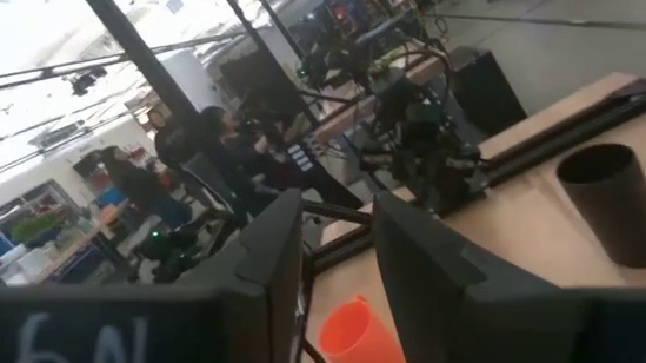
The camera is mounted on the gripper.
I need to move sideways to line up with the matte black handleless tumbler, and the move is 12 in right.
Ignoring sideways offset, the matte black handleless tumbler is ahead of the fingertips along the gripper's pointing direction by 10 in.
